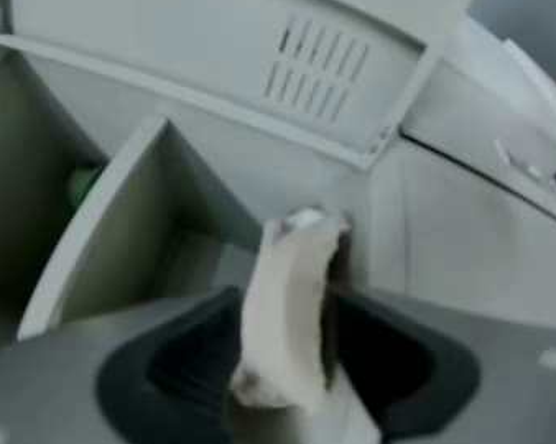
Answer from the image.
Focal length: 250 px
| measured depth of the surface at (364, 226) | 18 cm |
| estimated depth of the surface at (486, 193) | 21 cm |
| viewer distance to the surface at (400, 17) | 11 cm |
| the surface at (463, 191) depth estimate | 21 cm |
| spatial distance the surface at (486, 193) to the surface at (344, 10) | 23 cm |
| point-to-point distance the surface at (463, 191)–the surface at (479, 92) | 27 cm |
| closest to lens, the surface at (344, 10) or the surface at (484, 166) | the surface at (344, 10) |
| the surface at (364, 226) to the surface at (400, 17) dist | 14 cm |
